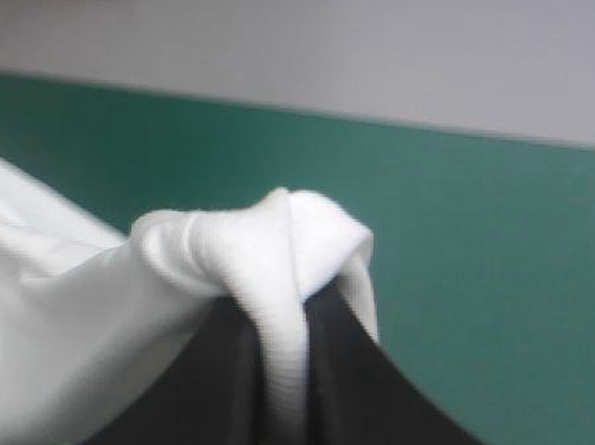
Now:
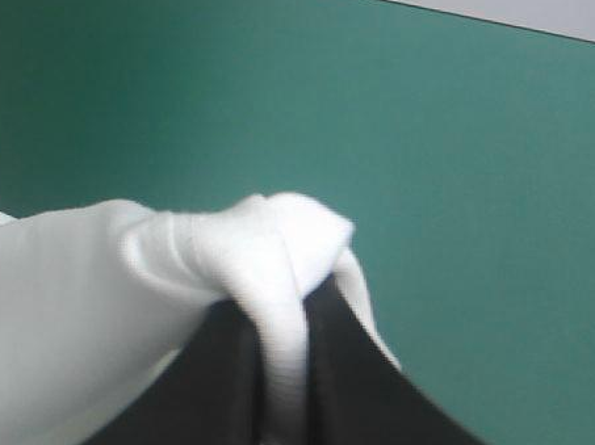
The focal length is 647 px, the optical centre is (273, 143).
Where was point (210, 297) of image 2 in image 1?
moved
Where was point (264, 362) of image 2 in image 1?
on the gripper
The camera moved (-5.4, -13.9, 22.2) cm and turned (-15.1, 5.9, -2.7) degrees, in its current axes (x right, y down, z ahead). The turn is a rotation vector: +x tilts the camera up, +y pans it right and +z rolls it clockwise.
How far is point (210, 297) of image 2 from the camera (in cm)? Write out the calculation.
Match in image 1: it moved, so can't triangulate
Depth ≈ 11.4 cm
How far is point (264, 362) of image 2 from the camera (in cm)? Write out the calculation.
Match in image 1: it moves with the camera, so can't triangulate
Depth ≈ 9.4 cm
